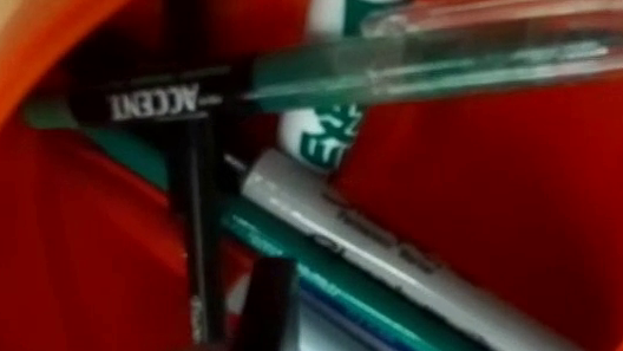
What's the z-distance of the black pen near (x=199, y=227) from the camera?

16.7 cm

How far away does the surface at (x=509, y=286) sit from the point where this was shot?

19.6 cm

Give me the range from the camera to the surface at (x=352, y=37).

14.5 cm

